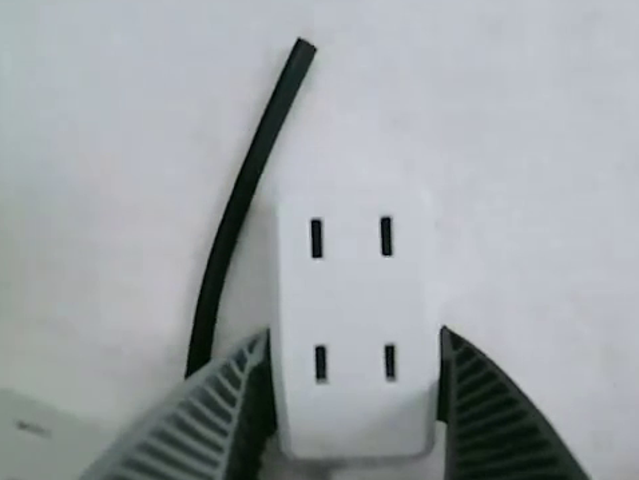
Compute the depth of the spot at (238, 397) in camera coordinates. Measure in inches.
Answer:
approximately 4.0 in
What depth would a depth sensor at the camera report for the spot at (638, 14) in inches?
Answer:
approximately 3.6 in
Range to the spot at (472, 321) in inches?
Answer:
approximately 4.1 in
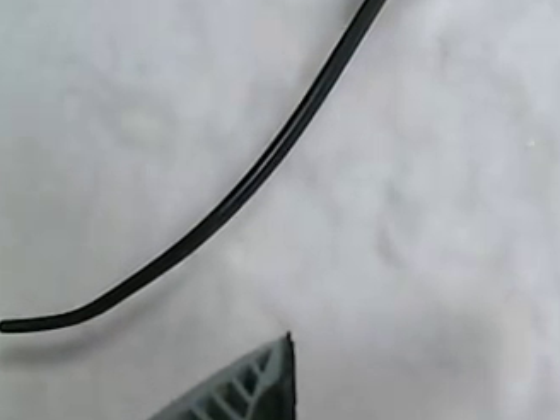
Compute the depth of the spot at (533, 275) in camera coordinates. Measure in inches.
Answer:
approximately 5.8 in
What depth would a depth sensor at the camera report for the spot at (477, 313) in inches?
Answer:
approximately 5.8 in
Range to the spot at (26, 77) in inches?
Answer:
approximately 7.4 in
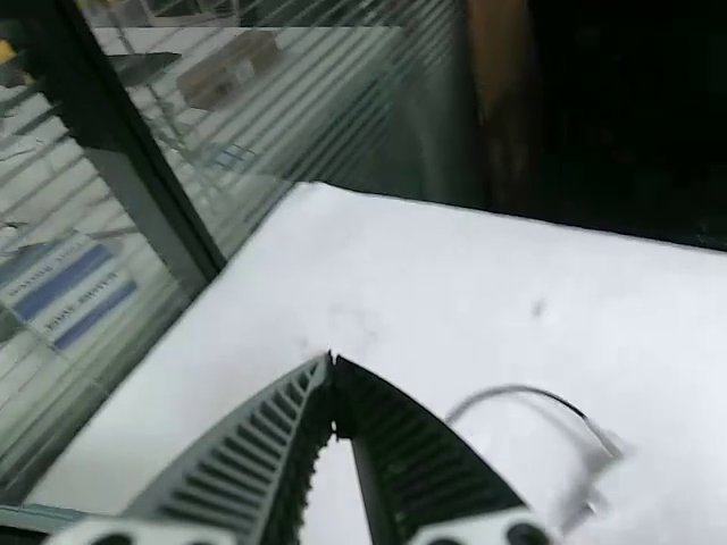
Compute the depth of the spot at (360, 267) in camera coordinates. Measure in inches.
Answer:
approximately 21.0 in
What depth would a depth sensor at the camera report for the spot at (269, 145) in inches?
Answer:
approximately 27.0 in
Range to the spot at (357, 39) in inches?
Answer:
approximately 30.3 in
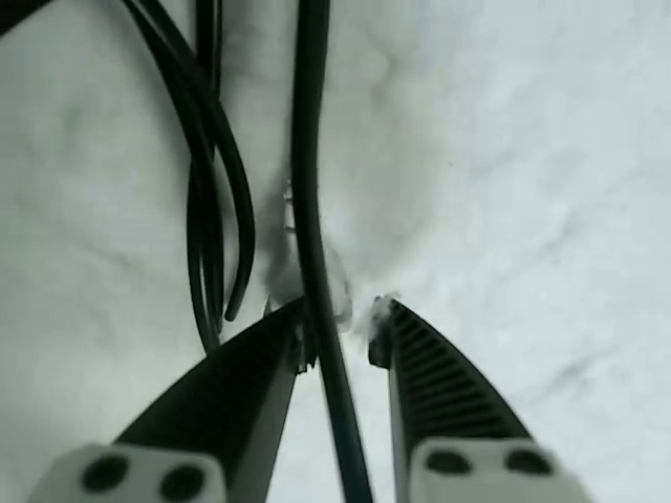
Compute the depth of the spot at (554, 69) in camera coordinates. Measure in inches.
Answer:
approximately 4.2 in
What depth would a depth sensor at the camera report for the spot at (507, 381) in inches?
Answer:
approximately 5.8 in
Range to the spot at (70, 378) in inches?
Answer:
approximately 6.0 in
